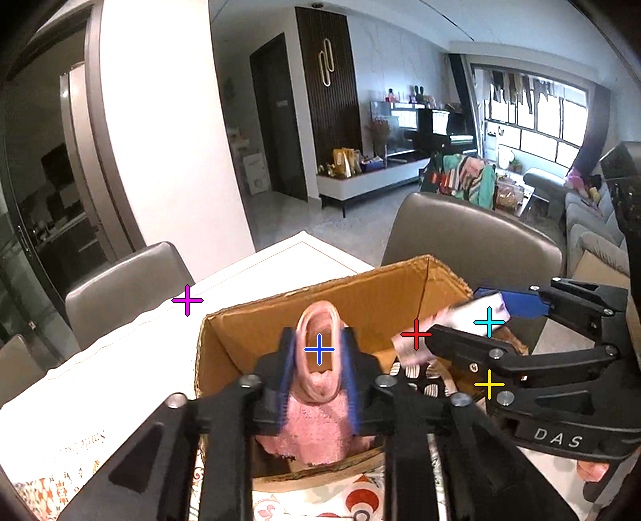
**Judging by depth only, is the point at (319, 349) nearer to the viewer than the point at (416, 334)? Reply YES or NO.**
NO

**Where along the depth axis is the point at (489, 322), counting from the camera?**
111 millimeters

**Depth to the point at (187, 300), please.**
462 millimeters

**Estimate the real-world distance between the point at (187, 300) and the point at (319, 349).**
339 millimeters

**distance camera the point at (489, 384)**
75 millimeters

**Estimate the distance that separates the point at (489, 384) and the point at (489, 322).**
48 millimeters

